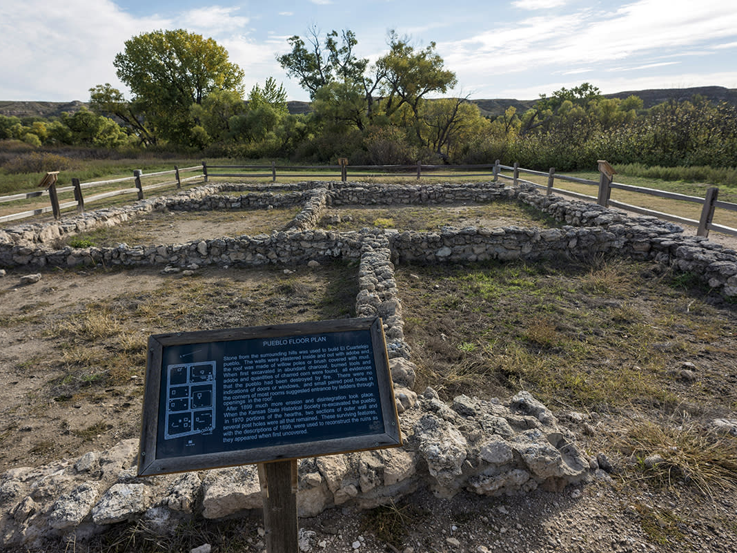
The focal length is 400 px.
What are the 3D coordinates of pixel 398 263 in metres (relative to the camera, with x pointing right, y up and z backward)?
(0.58, 0.26, -7.95)

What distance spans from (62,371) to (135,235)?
6.78 meters

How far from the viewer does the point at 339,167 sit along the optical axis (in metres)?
18.9

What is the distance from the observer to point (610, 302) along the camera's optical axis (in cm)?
589

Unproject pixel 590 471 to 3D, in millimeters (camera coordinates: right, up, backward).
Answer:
(1581, -1397, -2941)

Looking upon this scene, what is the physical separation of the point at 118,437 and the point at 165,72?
4715 centimetres

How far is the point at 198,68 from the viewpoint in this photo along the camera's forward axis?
4091 cm

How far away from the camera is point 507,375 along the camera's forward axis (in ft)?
13.8

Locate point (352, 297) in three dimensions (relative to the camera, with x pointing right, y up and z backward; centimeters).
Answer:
(-26, -33, -619)

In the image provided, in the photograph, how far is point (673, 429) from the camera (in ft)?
10.6

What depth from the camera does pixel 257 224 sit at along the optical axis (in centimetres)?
1165

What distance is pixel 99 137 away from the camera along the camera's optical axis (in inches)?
1587

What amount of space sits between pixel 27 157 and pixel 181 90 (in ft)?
71.5

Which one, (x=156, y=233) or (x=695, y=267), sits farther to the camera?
(x=156, y=233)

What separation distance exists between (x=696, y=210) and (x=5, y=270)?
16873 millimetres

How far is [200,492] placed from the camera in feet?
8.42

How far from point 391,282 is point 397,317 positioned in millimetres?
1169

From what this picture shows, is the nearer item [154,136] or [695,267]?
[695,267]

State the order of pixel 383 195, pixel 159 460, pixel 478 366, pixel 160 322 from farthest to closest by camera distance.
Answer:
pixel 383 195
pixel 160 322
pixel 478 366
pixel 159 460

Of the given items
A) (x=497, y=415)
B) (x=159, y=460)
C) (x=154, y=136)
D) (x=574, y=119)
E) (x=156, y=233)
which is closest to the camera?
(x=159, y=460)

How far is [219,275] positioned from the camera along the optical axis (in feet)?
24.5

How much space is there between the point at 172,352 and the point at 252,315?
12.4ft
